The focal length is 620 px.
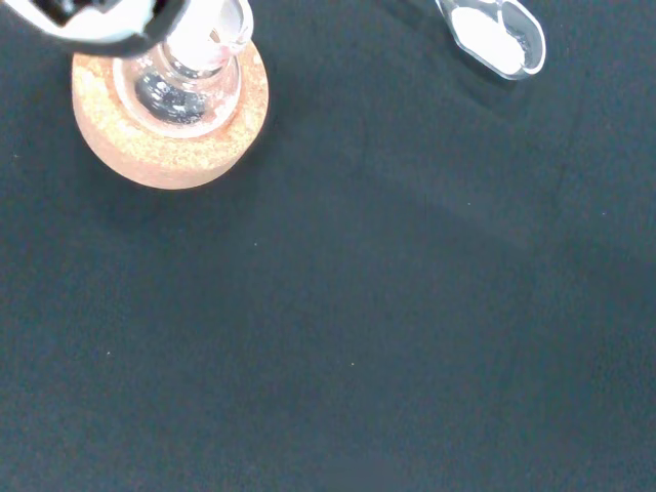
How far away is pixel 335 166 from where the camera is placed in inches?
12.36

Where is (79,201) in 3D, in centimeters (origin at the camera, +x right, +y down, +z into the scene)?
(-10.6, -1.9, 26.5)

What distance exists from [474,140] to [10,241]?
0.774 feet

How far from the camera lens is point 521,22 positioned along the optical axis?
0.361m

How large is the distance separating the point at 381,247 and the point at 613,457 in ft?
0.589

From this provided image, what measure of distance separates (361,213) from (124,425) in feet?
0.479

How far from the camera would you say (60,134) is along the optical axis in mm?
267

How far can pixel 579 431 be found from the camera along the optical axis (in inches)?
13.61

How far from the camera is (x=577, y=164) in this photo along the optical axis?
37.6 cm

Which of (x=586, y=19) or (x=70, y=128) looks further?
(x=586, y=19)

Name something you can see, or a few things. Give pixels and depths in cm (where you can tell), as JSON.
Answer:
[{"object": "cork ring", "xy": [163, 139]}, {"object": "scoop", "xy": [494, 38], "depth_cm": 35.8}]

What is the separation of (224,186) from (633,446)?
271 mm

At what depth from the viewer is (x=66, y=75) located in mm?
271

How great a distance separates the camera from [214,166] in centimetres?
26.1

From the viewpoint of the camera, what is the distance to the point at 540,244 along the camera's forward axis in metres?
0.356

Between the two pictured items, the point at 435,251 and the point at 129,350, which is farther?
the point at 435,251

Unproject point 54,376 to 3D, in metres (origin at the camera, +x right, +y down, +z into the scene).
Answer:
(-0.110, 0.052, 0.251)

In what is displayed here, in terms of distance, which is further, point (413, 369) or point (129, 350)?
point (413, 369)
